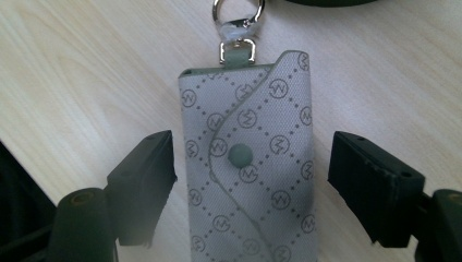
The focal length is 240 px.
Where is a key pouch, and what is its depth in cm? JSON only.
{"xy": [245, 108], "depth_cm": 10.3}
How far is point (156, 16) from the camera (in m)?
0.135
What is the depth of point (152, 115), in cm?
14.0
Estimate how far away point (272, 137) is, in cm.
10.4
